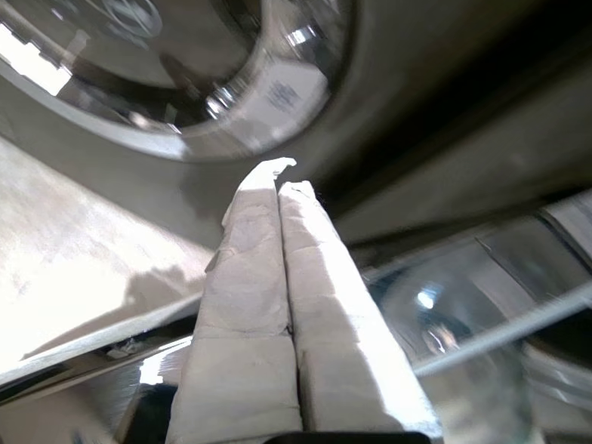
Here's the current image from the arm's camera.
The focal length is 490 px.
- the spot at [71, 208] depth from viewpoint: 838 millimeters
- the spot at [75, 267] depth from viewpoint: 824 millimeters
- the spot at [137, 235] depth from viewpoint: 874 millimeters
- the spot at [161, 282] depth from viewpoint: 874 millimeters
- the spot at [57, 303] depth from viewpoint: 803 millimeters
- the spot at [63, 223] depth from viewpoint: 829 millimeters
